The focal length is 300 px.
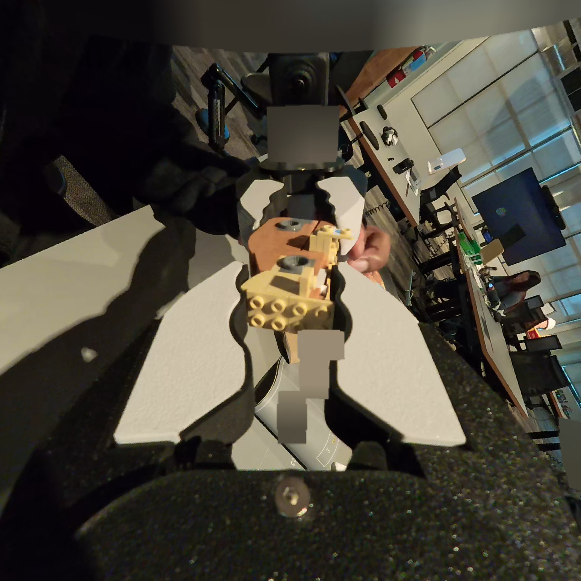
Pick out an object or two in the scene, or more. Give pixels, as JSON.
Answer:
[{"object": "dark monitor", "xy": [515, 216]}]

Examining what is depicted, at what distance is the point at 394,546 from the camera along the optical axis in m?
0.045

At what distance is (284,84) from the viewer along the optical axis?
9.11 inches

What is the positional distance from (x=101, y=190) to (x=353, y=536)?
46.1cm

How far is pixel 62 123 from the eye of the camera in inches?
12.61

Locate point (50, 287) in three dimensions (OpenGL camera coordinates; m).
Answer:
(-0.217, 0.003, -0.274)

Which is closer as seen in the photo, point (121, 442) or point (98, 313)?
point (121, 442)

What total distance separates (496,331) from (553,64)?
15.997ft

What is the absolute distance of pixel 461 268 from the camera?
3194mm

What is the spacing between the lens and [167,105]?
34.6 cm

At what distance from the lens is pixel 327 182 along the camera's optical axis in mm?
233

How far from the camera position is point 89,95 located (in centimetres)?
29.0

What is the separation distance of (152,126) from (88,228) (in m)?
0.212

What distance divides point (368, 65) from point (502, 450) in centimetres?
315.2

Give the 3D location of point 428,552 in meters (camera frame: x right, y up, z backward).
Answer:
(0.020, -0.038, -0.044)

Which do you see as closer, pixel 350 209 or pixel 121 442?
pixel 121 442

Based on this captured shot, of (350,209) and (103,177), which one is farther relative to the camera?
(103,177)

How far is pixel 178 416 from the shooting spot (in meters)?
0.066
